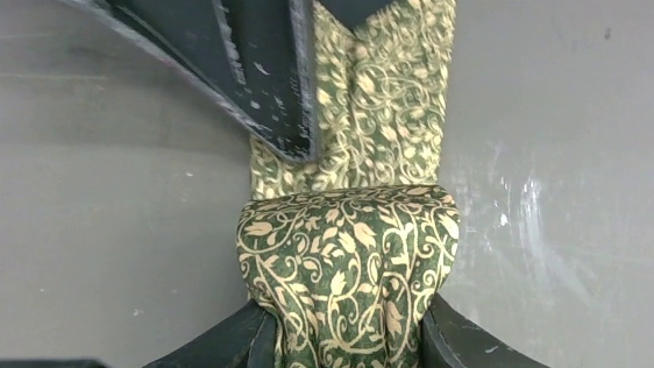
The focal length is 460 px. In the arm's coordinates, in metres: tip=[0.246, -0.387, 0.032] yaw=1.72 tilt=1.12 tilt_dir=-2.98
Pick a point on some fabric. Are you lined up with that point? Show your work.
Fabric: pixel (348, 266)
Where the gripper would land if lowered vertically: (350, 284)
Offset right in the image ≈ 0.002 m
Offset up in the image ≈ -0.001 m
Image right, in the arm's axes = (cos(yaw), sin(yaw)) = (cos(1.72), sin(1.72)) = (-0.149, 0.989)
Image up, in the arm's axes = (-sin(yaw), cos(yaw)) = (-0.989, -0.149)
Move = offset right · image right + offset up · image up = 0.002 · (-0.149, 0.989) + (-0.001) · (-0.989, -0.149) = (0.001, 0.002) m
New position = tip + move = (0.246, -0.387) + (0.001, 0.002) = (0.247, -0.385) m
Distance to move = √(0.001² + 0.002²) = 0.002 m
Lined up (within 0.02 m)? 0.002 < 0.02, so yes
